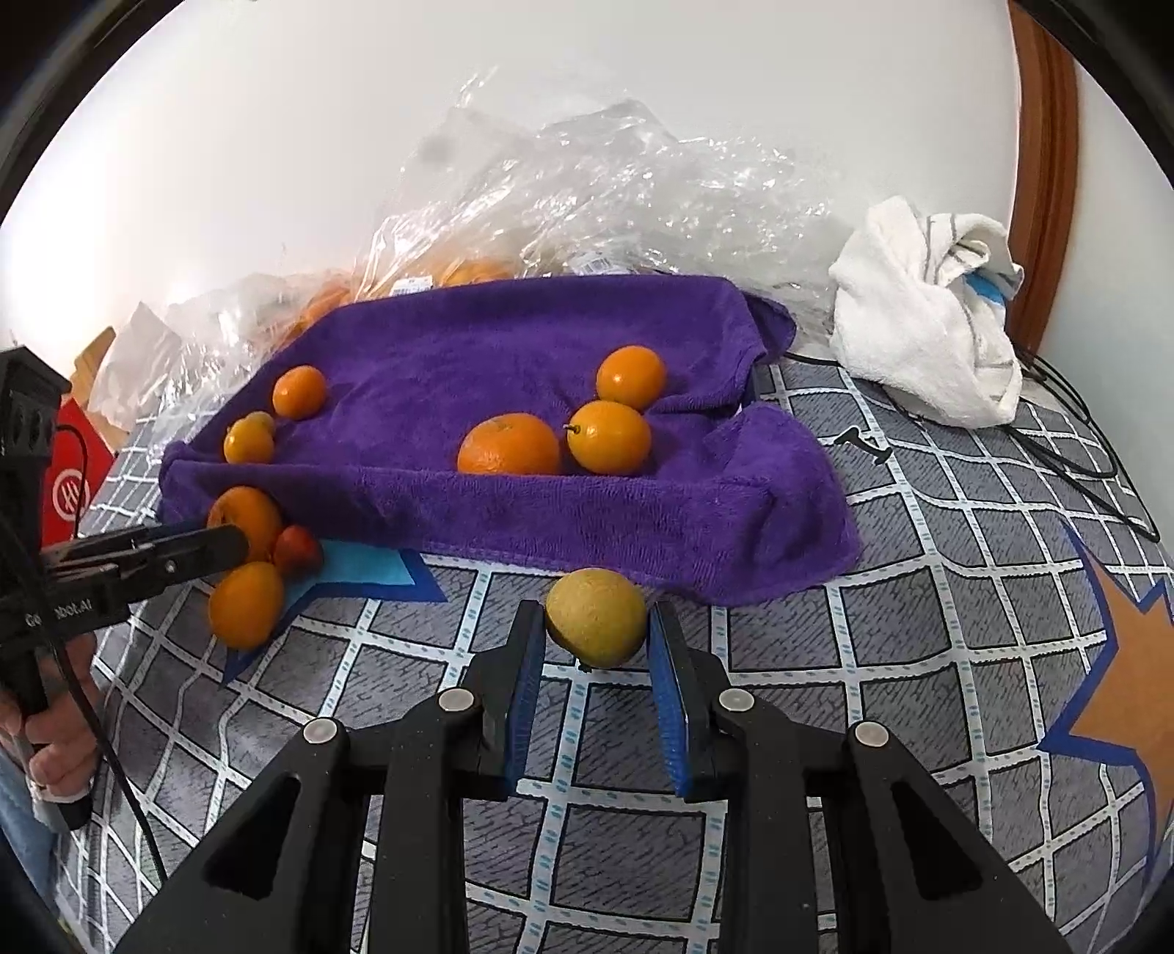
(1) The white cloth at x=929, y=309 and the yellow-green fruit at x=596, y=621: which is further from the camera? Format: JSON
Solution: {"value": "white cloth"}
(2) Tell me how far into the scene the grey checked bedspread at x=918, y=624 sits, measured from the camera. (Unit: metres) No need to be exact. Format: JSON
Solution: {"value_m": 0.12}
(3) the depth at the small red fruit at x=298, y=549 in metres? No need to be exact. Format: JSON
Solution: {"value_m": 0.16}
